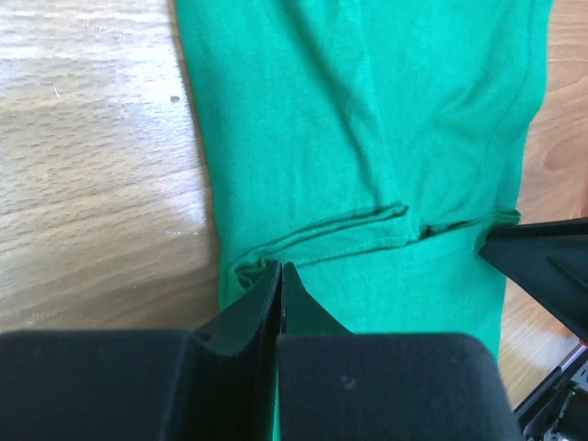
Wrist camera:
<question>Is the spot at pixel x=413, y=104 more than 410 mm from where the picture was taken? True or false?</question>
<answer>false</answer>
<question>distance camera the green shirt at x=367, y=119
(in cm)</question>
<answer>Around 16.2 cm.</answer>
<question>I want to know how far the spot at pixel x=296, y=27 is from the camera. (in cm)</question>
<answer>Its depth is about 13.7 cm.</answer>
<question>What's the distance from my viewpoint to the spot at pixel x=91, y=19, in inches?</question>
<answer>4.1 in.</answer>
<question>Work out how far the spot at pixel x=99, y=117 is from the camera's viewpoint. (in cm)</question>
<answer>Roughly 11.1 cm.</answer>
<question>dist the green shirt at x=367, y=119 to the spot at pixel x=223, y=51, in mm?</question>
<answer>Estimated: 70 mm.</answer>
